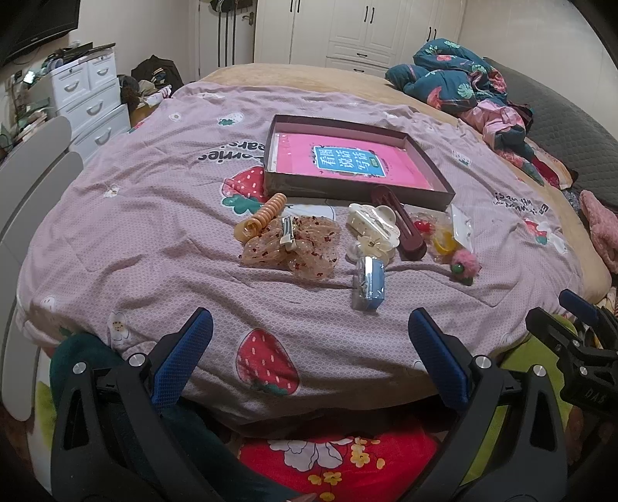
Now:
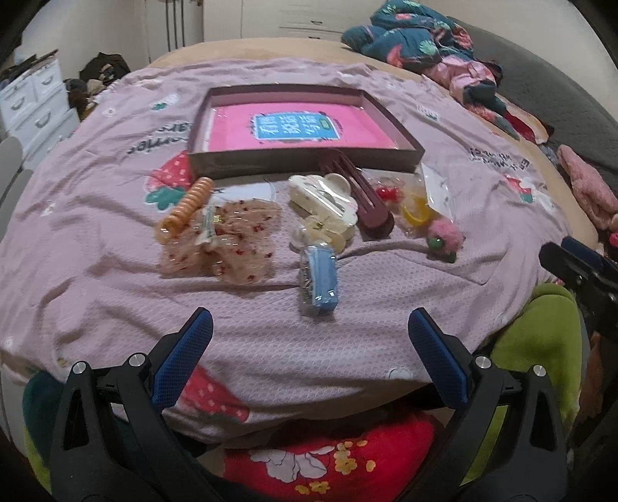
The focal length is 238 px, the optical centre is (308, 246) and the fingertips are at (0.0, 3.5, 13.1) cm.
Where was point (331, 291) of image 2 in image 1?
[379, 290]
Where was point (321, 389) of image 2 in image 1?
[361, 369]
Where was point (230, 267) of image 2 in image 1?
[304, 265]
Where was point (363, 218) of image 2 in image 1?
[403, 243]
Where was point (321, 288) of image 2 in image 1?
[373, 287]
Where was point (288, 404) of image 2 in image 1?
[334, 378]
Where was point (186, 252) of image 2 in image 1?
[268, 249]
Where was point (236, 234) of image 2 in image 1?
[311, 240]
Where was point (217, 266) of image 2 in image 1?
[293, 263]
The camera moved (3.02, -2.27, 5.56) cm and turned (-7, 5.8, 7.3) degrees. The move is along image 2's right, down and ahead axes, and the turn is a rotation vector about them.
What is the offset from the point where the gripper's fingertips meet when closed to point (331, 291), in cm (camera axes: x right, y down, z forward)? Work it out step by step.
Same point in image 1: (379, 290)
Lens distortion: small
With the camera's turn undone = (379, 290) rotated by (7, -5.8, -7.3) degrees = (356, 252)
Disparity in y = 252 - 291 = -39 px
Pixels from centre = 252 - 246 = 6 px
Depth = (focal length * move down - pixels from centre * move ahead) / disparity = (238 * (-2.27) - 6 * 5.56) / (-39) = (-540.26 - 33.36) / (-39) = -573.62 / (-39) = 14.7 cm
Right of the camera = (x - centre x) * depth / focal length = (331 - 308) * 14.7 / 238 = 1.4 cm
Down from the camera = (y - centre y) * depth / focal length = (291 - 246) * 14.7 / 238 = 2.8 cm
From the fingertips = (right, down, depth) - fingertips = (1.4, 2.8, 14.7) - (0.0, 3.5, 13.1) = (1.4, -0.7, 1.6) cm
Is that point where the fingertips would close? no
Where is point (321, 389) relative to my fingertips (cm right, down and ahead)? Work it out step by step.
Same point in image 1: (361, 369)
Lens distortion: too large to triangulate
Depth by eye ~ 14.7 cm
Right of the camera ~ 0.9 cm
Down from the camera ~ 10.2 cm
From the fingertips = (right, down, depth) - fingertips = (0.9, 10.2, 14.7) - (0.0, 3.5, 13.1) = (0.9, 6.7, 1.6) cm
Is that point where the fingertips would close? no
